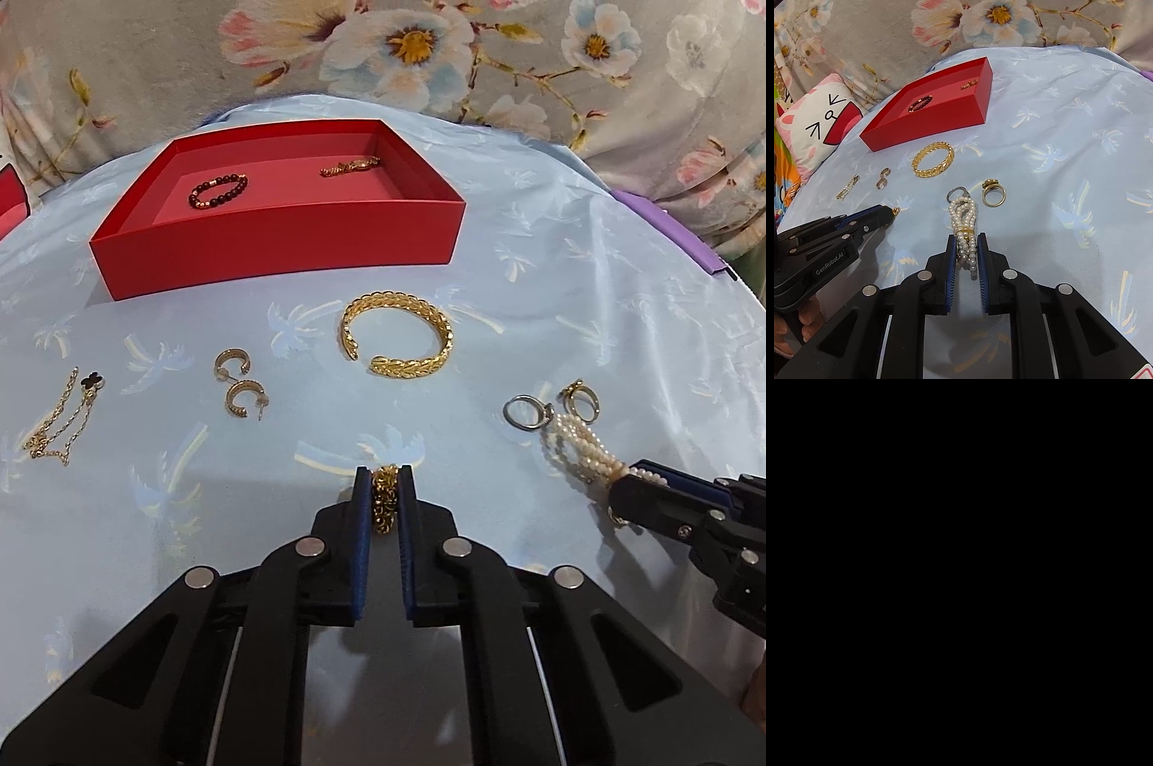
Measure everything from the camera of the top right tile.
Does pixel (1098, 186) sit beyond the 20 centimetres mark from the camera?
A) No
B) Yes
A

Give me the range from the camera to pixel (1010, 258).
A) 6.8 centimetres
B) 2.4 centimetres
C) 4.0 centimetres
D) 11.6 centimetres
D

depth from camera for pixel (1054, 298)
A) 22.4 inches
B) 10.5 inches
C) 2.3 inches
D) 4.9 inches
C

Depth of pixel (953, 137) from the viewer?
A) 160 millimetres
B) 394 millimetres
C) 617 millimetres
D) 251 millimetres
D

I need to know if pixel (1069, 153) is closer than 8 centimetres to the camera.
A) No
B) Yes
A

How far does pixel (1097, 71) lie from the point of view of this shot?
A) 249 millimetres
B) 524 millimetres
A

